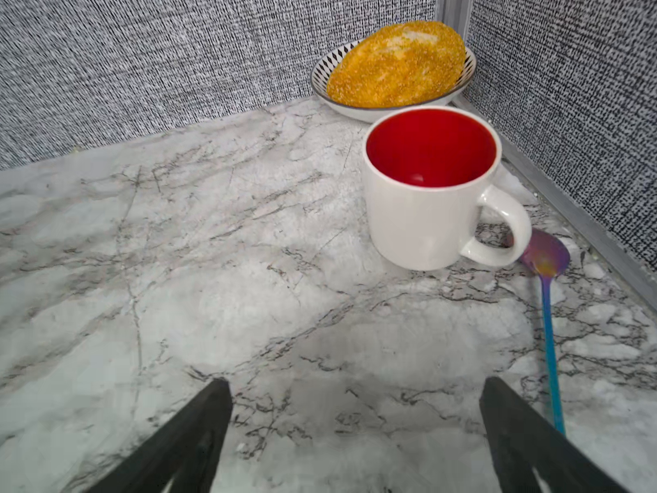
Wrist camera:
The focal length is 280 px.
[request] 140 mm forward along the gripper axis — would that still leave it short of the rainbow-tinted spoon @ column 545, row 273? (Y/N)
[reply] N
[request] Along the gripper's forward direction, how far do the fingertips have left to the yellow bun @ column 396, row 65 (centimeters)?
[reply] 28.0 cm
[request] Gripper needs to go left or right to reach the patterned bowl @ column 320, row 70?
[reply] Left
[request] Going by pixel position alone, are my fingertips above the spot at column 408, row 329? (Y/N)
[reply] N
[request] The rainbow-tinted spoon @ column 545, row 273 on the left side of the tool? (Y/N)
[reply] N
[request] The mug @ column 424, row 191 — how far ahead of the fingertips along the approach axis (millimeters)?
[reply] 83 mm
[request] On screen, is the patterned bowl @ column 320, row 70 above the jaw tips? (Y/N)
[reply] Y
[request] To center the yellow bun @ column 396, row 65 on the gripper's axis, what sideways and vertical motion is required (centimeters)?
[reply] Right 4.1 cm and up 11.2 cm
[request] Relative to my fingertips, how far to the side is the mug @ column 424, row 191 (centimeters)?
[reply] Right 3.6 cm
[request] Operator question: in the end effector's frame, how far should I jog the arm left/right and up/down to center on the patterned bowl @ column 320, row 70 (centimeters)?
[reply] Left 5.4 cm and up 11.3 cm
